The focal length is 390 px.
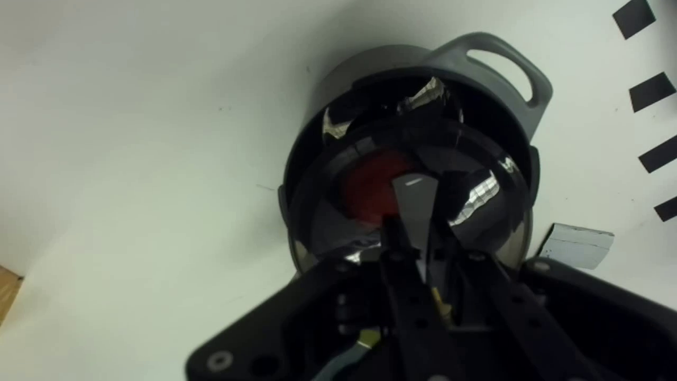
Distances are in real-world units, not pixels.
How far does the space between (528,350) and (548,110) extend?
0.217 m

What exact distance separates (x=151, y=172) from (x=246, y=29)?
117 millimetres

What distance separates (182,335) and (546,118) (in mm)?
336

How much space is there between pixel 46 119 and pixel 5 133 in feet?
0.099

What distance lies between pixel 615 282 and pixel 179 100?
1.209ft

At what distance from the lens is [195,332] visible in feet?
1.114

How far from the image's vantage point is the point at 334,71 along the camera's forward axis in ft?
0.759

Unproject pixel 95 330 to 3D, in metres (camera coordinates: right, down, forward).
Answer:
(-0.210, 0.119, 0.333)

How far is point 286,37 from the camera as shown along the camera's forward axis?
0.226m

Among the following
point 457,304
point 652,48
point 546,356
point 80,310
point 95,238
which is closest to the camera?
point 546,356

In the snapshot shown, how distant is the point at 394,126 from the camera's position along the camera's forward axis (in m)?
0.159

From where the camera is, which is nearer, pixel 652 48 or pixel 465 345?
pixel 465 345

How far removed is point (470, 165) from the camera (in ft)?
0.540

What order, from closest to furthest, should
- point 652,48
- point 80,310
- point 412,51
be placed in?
point 412,51 < point 652,48 < point 80,310

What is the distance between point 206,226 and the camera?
0.943ft

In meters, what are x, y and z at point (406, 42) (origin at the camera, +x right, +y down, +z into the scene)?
(0.039, -0.089, 0.230)

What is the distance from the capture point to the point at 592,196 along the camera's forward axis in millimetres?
286

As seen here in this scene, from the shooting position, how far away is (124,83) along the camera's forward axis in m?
0.236

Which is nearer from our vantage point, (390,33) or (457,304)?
(457,304)

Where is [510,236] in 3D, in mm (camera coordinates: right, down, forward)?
(79, 21, 180)

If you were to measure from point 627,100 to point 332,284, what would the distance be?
0.249 m

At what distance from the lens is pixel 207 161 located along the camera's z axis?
262mm

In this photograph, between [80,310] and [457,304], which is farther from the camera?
[80,310]
